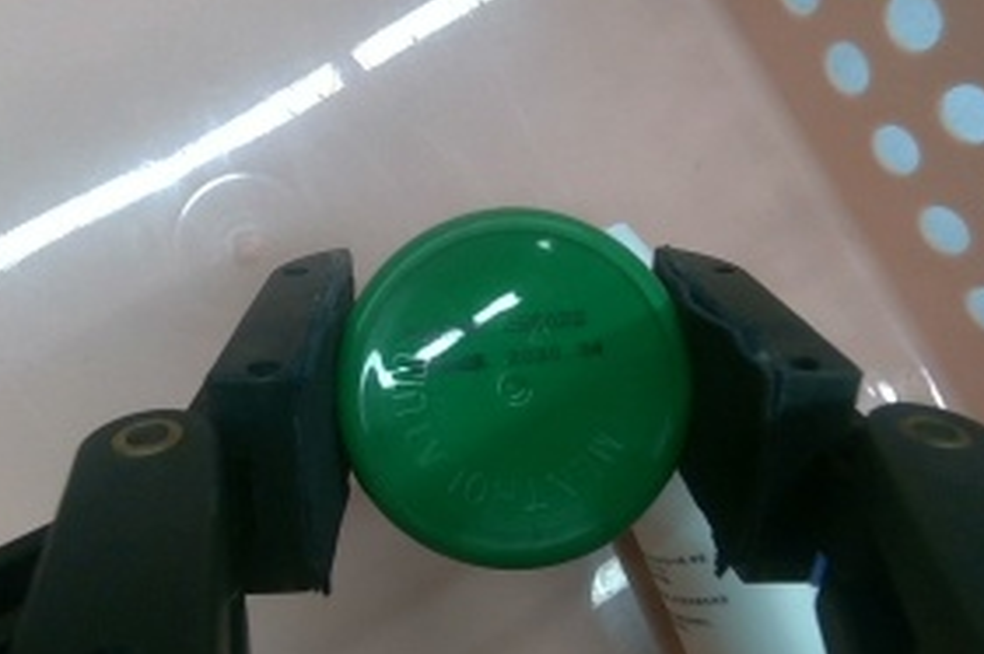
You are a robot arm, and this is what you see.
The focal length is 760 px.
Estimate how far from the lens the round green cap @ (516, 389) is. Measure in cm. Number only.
8.9
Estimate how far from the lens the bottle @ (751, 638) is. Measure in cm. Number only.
10.6
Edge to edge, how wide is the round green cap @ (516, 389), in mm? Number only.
42
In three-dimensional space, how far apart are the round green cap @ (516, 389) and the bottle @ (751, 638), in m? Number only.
0.053
